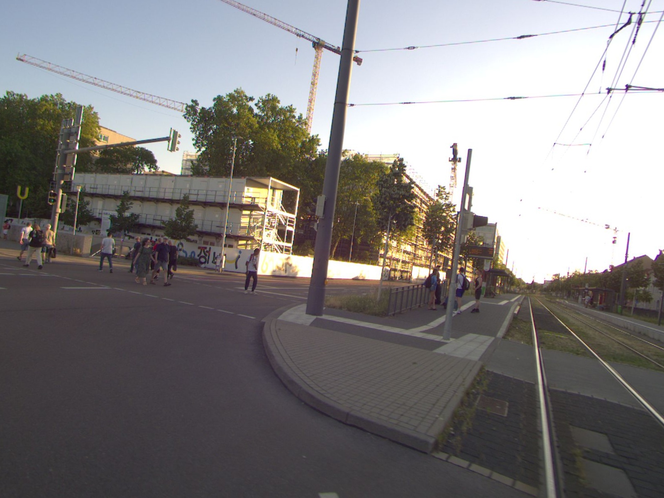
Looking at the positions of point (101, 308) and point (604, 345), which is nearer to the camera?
point (101, 308)

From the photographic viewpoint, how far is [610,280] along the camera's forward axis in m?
54.5

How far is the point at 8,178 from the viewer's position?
70323mm

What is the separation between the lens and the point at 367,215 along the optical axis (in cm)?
5731

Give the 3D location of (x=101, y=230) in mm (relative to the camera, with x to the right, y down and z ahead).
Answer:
(-26283, -2082, 46626)

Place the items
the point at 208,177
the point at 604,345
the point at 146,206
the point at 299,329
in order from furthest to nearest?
the point at 208,177
the point at 146,206
the point at 604,345
the point at 299,329

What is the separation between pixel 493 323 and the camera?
47.6 feet

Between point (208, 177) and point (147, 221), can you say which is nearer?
point (147, 221)

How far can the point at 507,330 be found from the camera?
47.9 ft

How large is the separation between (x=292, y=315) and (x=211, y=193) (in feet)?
106

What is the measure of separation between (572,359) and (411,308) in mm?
6531

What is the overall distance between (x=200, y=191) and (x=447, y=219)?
26740 millimetres

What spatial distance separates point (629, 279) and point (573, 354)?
43.0 meters

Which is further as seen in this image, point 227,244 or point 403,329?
point 227,244

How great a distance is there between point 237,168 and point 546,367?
53.1 m

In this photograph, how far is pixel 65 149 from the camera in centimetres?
1973

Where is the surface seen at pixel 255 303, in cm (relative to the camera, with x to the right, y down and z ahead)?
(-251, 173, 1333)

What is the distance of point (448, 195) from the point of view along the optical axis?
80.6 ft

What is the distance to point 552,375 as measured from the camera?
7707mm

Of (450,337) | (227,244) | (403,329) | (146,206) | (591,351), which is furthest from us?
(146,206)

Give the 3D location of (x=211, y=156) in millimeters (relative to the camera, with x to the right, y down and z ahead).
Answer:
(-15447, -11349, 52389)

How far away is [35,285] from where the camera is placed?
1100 cm

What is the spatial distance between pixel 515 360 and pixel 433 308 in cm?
808
